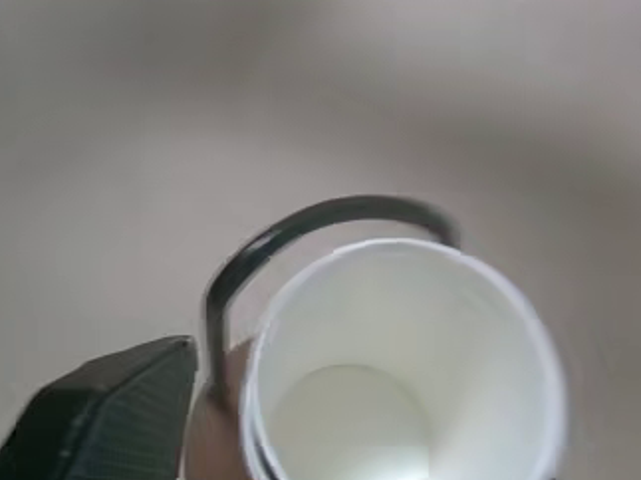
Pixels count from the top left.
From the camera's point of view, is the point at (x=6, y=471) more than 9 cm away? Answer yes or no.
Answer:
no
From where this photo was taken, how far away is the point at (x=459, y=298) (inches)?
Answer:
8 in
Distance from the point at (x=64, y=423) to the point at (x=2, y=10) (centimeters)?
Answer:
34 cm
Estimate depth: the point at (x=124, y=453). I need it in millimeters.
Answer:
78 mm
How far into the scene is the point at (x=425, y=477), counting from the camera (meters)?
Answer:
0.28 m
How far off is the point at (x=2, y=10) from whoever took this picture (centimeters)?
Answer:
37 cm
